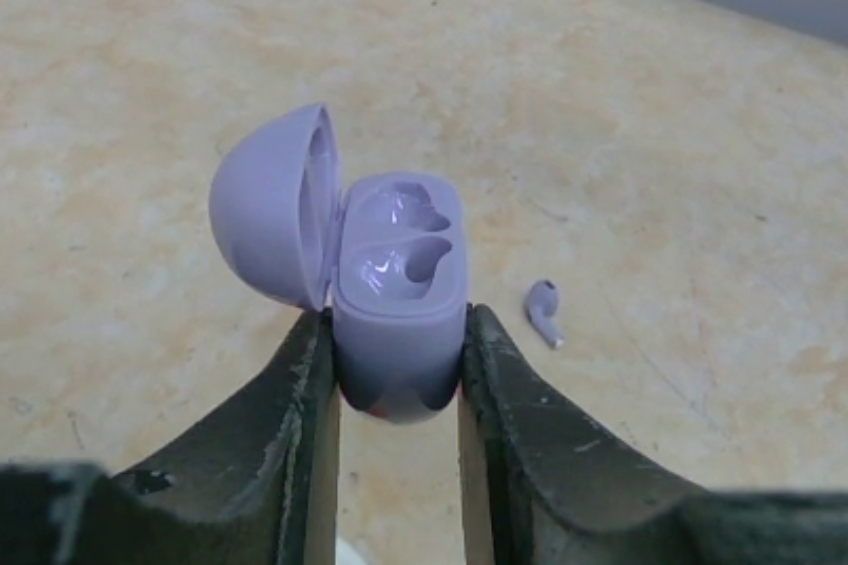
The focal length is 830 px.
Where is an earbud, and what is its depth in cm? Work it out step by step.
Location: (541, 304)
Endpoints: (540, 281), (545, 340)
Apparent size = sqrt((545 - 540)^2 + (340 - 281)^2) = 59 px
True size ≈ 2.7 cm
Distance = focal length * true size / apparent size = 830 * 2.7 / 59 = 38.0 cm
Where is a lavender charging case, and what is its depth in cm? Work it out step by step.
Location: (384, 249)
Endpoints: (256, 131), (458, 360)
Apparent size = sqrt((458 - 256)^2 + (360 - 131)^2) = 305 px
True size ≈ 4.6 cm
Distance = focal length * true size / apparent size = 830 * 4.6 / 305 = 12.5 cm
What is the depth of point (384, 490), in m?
0.306
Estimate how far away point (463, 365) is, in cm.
12.2
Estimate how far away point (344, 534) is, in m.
0.291
